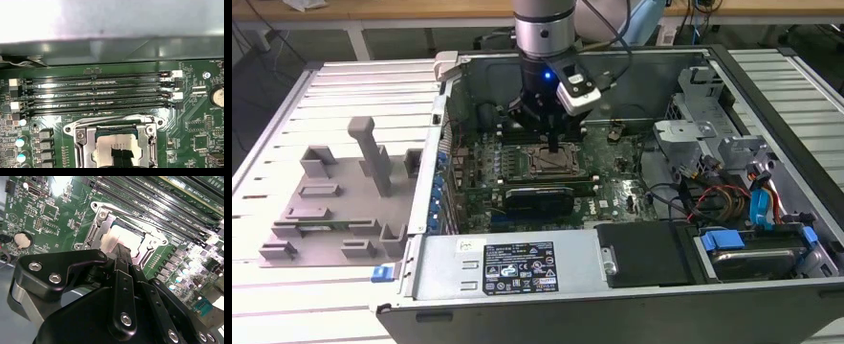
The distance separating the green motherboard @ (201,134) and the cpu @ (113,143) is roughly 10 cm.
The distance separating the round coin battery @ (219,97) and point (129,90) is roughly 10 cm.
The distance separating point (223,104) and point (196,163) is roughly 7 cm.
The distance separating point (57,84) and point (86,72) is roughly 3 cm.
The distance separating point (219,87) and point (126,54) is roughly 12 cm.
